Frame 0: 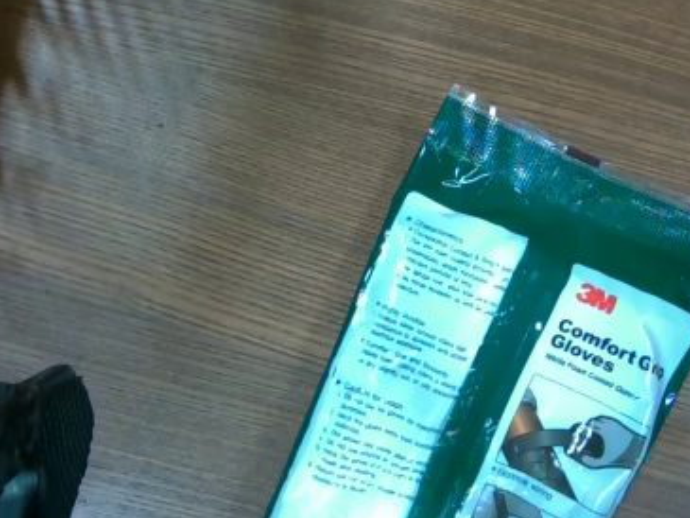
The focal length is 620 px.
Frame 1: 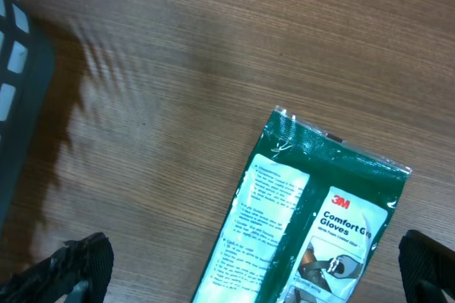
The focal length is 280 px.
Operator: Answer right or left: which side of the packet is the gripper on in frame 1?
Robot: left
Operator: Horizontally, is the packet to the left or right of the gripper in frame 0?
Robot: right
